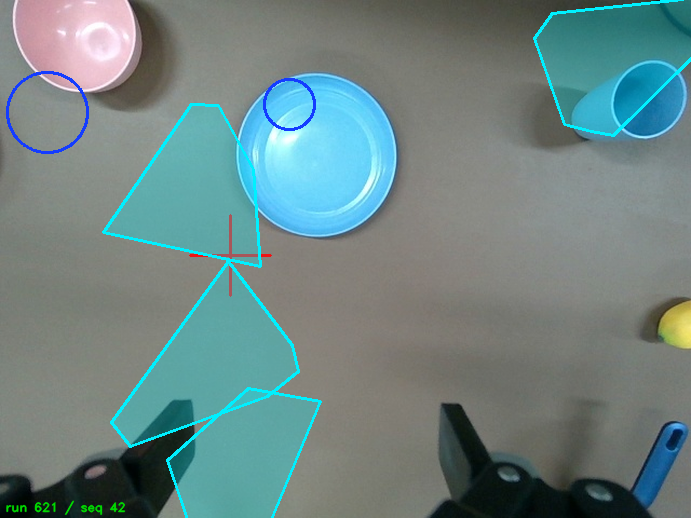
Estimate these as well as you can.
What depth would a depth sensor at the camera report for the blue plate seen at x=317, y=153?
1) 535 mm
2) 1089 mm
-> 1
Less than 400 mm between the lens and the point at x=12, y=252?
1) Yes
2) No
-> 2
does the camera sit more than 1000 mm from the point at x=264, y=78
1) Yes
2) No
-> 2
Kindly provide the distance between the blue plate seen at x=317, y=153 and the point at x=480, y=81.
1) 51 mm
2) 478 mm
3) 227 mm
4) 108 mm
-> 3
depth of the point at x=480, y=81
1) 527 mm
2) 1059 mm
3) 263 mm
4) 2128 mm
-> 1
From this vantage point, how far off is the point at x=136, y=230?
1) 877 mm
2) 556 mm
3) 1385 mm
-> 2
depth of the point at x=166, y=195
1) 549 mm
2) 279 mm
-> 1
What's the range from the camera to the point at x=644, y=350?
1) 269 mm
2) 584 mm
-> 2
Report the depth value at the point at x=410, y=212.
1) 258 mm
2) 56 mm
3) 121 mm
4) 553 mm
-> 4
